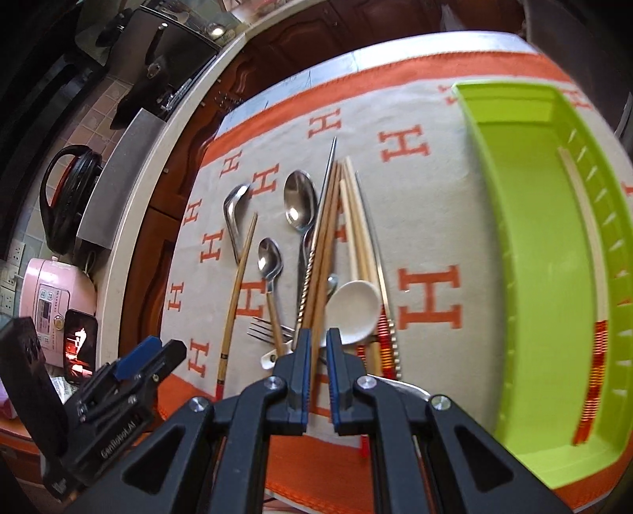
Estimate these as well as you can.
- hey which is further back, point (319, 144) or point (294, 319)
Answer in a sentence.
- Point (319, 144) is deeper.
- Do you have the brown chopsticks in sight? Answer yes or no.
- yes
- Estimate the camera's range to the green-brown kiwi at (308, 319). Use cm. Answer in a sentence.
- The camera can't see the green-brown kiwi from here.
